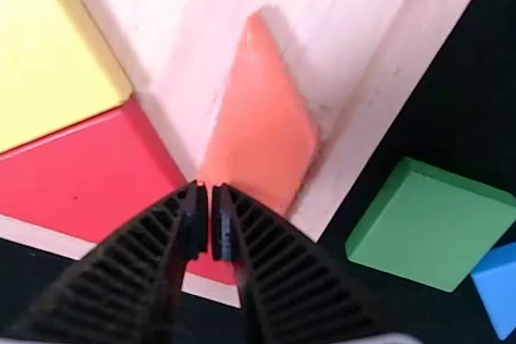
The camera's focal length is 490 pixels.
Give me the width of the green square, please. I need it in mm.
36
